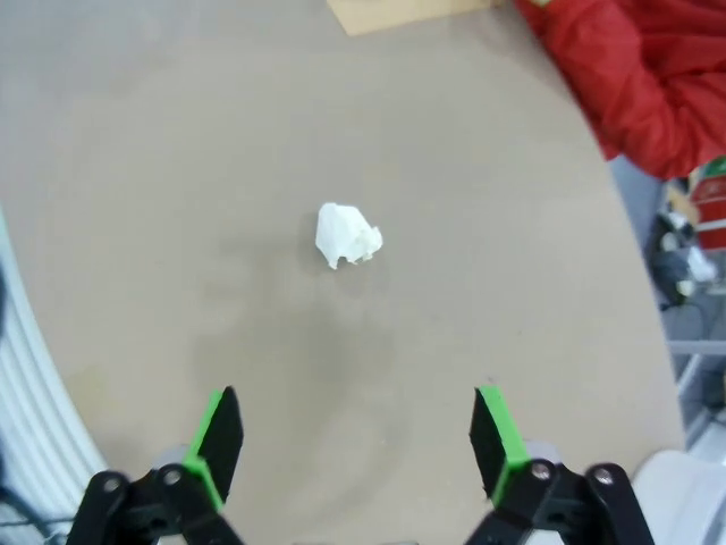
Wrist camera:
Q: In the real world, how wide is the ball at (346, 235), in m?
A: 0.055 m
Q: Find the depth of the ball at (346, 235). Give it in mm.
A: 300 mm
